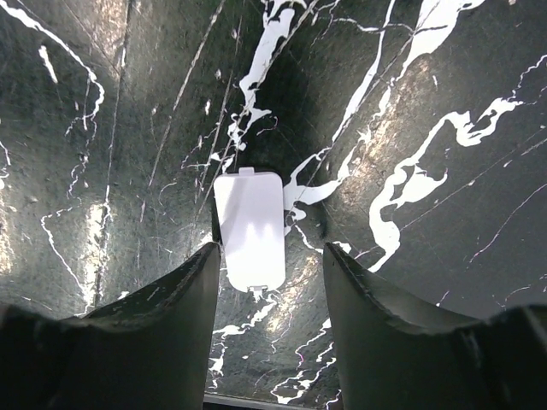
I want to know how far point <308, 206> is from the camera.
I'd say 14.4 cm.
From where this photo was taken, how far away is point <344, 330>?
Estimated at 10.6 cm.
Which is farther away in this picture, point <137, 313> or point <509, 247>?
Looks like point <509, 247>.
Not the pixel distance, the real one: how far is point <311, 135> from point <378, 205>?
Around 4.5 cm.
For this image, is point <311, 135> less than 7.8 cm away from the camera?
Nope.
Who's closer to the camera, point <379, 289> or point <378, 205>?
Point <379, 289> sits closer.
